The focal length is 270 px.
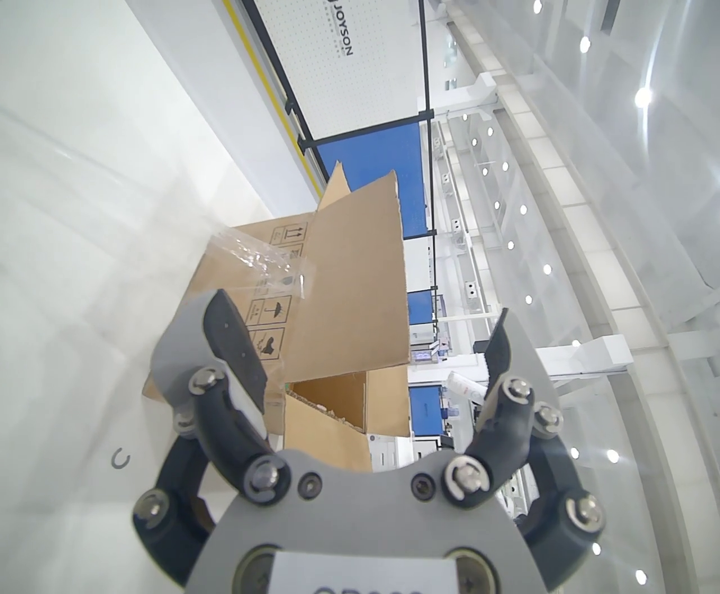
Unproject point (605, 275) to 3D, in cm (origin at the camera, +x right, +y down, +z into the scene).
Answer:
(404.1, -36.9, 435.9)

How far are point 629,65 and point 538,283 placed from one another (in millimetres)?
3943

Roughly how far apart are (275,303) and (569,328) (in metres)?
6.340

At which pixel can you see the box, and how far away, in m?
[337, 292], 0.255 m

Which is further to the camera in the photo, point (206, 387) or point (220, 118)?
point (220, 118)

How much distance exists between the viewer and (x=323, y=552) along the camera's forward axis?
4.9 cm

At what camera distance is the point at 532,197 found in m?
5.695

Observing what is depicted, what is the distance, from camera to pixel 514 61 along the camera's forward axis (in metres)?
5.664

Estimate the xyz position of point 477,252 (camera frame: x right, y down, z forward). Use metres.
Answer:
(2.915, -1.162, 7.009)

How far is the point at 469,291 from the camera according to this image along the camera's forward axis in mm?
6669

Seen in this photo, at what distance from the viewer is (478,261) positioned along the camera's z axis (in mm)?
6969

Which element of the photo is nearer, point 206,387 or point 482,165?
point 206,387

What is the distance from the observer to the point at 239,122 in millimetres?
1512

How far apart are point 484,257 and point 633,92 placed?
13.565 feet

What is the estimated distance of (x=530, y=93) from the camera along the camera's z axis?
18.000 feet

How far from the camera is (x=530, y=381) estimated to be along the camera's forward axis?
8.8 centimetres

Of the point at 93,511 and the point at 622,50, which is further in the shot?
the point at 622,50

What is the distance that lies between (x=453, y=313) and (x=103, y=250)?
6767 mm
